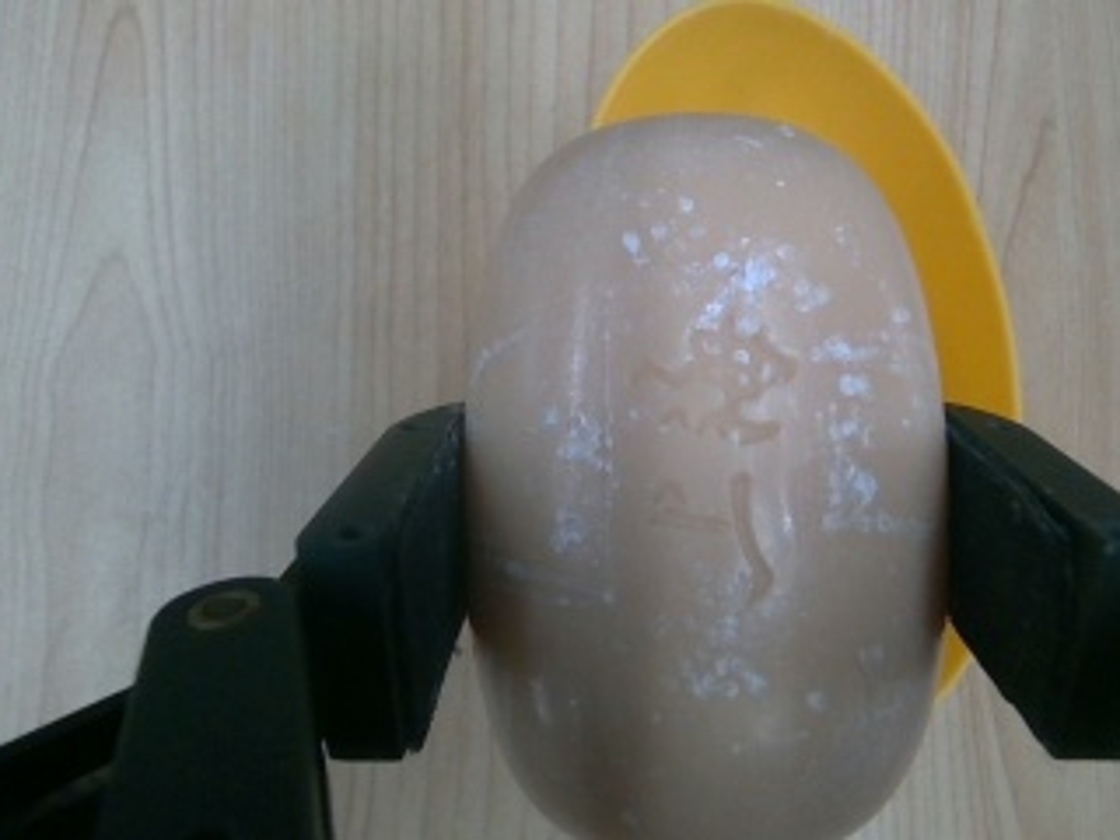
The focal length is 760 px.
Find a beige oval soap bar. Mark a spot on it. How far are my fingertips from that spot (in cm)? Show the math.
Where the fingertips would meet: pixel (699, 463), depth: about 11.2 cm
Beige oval soap bar: pixel (705, 421), depth: about 7.6 cm
Ahead = object depth - fingertip depth = 7.6 - 11.2 = -3.6 cm
Right of the fingertips: about -0.2 cm
Down from the fingertips: about -0.6 cm
Straight-line distance = sqrt(ahead^2 + right^2 + down^2) = sqrt((-3.6)^2 + (-0.2)^2 + (-0.6)^2) = 3.7 cm
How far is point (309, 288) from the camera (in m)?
0.18
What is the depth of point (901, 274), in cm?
8.7
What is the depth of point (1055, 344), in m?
0.19
